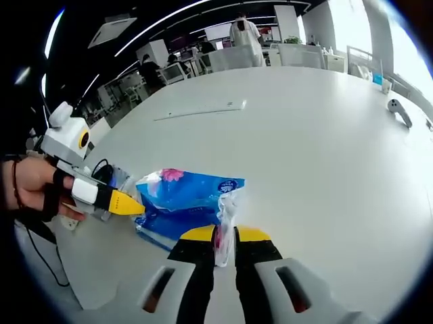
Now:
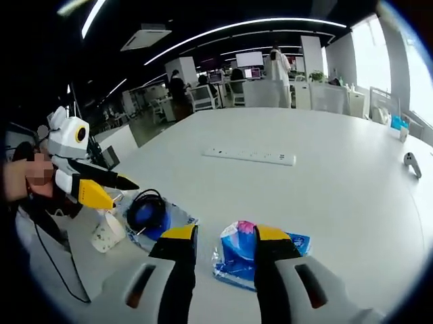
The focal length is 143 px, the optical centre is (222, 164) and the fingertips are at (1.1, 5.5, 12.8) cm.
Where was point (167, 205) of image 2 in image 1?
[114, 171]
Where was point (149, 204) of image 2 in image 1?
[103, 176]
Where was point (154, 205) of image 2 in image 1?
[107, 176]
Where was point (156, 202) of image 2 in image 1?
[108, 172]
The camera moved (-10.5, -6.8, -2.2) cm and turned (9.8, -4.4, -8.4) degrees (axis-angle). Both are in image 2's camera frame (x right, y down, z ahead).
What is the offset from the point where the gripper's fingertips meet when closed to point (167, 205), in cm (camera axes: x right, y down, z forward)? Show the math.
Same point in image 1: (114, 171)
Lens distortion: too large to triangulate
Depth ≈ 29.9 cm
Right of the camera ≈ -12.6 cm
Down from the camera ≈ 9.4 cm
Offset = (right, down, depth) - fingertips = (-12.6, 9.4, 29.9) - (1.1, 5.5, 12.8) = (-13.7, 3.9, 17.1) cm
Between the fingers? no
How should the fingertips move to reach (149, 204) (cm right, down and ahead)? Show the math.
Same point in image 1: (103, 176)
Lens distortion: too large to triangulate
Depth ≈ 30.3 cm
Right of the camera ≈ -17.6 cm
Down from the camera ≈ 9.7 cm
Offset = (right, down, depth) - fingertips = (-17.6, 9.7, 30.3) - (1.1, 5.5, 12.8) = (-18.7, 4.2, 17.5) cm
Between the fingers? no
